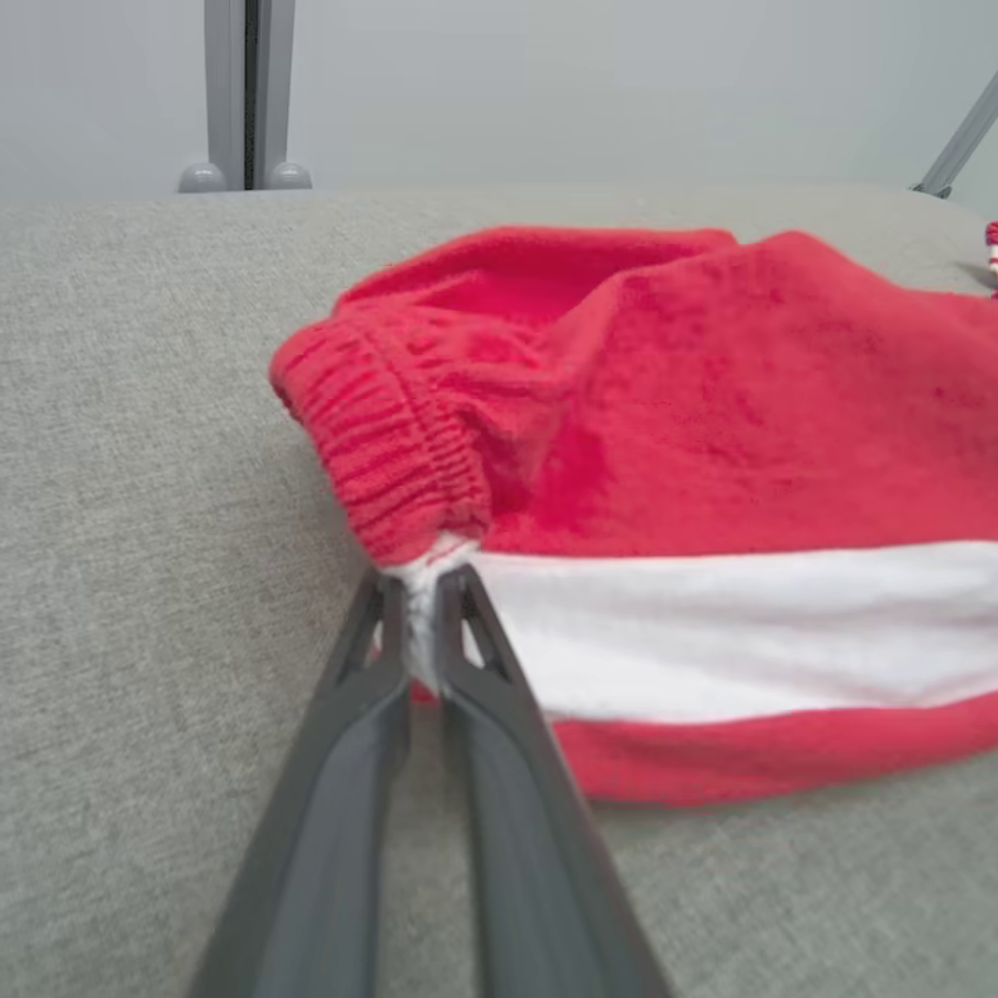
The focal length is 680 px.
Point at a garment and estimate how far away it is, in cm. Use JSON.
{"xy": [815, 489], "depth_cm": 13.7}
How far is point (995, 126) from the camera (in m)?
0.971
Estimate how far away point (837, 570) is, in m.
0.132
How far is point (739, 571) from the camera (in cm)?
12.8
